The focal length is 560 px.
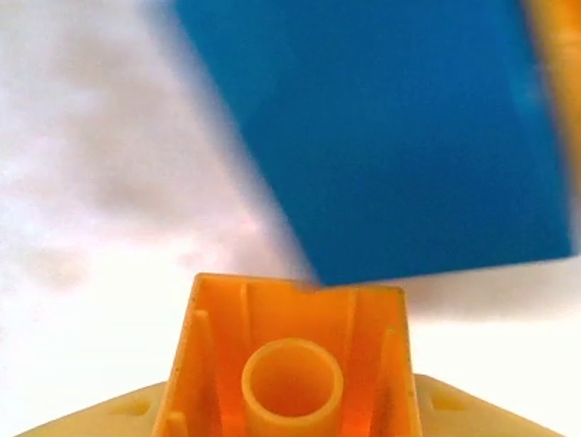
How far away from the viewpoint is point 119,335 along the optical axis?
15.6cm

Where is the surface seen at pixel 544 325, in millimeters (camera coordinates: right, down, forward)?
(45, 19, 101)

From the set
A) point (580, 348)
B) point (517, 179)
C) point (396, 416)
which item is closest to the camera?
point (517, 179)

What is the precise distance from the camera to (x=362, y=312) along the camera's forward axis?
0.083 metres

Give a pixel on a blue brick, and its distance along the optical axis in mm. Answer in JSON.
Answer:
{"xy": [398, 94], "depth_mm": 51}

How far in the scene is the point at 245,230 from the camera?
0.375 ft

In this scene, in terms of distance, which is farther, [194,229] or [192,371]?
[194,229]

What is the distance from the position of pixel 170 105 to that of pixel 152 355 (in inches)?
3.21

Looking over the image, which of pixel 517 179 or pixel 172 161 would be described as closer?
pixel 517 179

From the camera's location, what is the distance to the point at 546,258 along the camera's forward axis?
0.055 m

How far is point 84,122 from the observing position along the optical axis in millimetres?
113

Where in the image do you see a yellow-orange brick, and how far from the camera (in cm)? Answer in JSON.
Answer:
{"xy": [284, 397], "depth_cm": 8.5}

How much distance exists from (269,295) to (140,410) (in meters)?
0.025

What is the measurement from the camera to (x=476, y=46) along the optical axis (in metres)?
0.046

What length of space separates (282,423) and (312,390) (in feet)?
0.042

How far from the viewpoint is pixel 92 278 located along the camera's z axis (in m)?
0.145

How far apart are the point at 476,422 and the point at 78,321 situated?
0.121 metres

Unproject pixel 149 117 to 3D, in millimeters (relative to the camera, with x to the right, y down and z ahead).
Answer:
(-27, -19, 105)

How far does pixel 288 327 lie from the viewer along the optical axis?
87 mm
